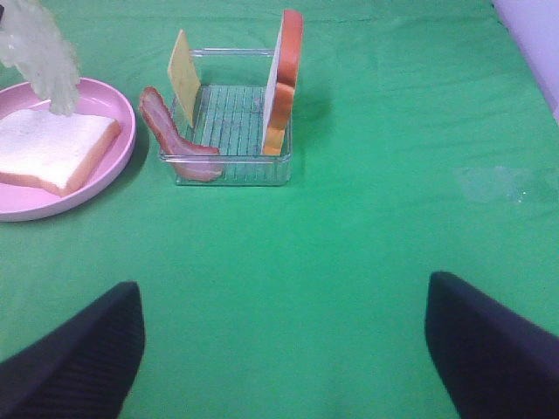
Work out how far left or right the round pink plate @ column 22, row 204 is from the claw.
[A] left by 248 mm
[B] right by 248 mm
[A]
How far back from the lens is the bacon strip @ column 155, row 113?
[A] 815 mm
[B] 426 mm
[B]
tool tip to the bread slice @ column 51, row 152, distance please
[A] 56 mm
[B] 109 mm
[C] 417 mm
[D] 213 mm
[C]
How much left-right adjustment before the fingers are lined up with the bacon strip @ column 155, row 113?
[A] left by 113 mm
[B] right by 113 mm
[A]
